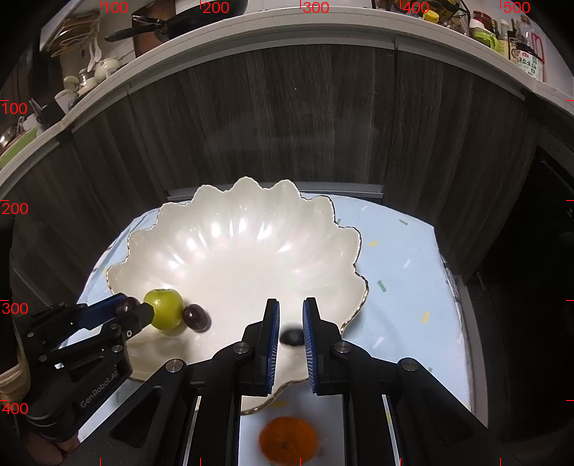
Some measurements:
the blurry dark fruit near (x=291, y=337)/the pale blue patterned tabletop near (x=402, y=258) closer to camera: the blurry dark fruit
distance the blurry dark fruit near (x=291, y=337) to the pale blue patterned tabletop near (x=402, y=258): 6.6 inches
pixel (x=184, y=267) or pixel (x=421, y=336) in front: pixel (x=421, y=336)
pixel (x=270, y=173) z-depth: 19.0 inches
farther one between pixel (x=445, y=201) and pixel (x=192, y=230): pixel (x=445, y=201)
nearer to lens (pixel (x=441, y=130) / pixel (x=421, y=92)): pixel (x=421, y=92)
